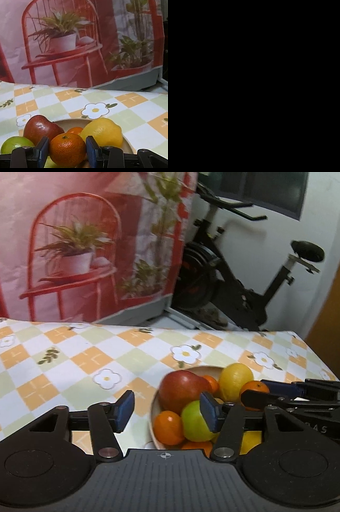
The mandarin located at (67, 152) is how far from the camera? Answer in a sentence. In camera coordinates, the mandarin located at (67, 152) has a depth of 11.9 cm.
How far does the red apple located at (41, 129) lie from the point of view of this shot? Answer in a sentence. Measured from the camera, the red apple located at (41, 129) is 21.0 cm away.
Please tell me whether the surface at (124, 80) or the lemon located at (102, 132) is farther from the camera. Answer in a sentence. Looking at the surface at (124, 80) and the lemon located at (102, 132), the one further back is the surface at (124, 80).
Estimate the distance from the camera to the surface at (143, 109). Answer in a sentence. The z-distance from the camera to the surface at (143, 109) is 30.4 cm.
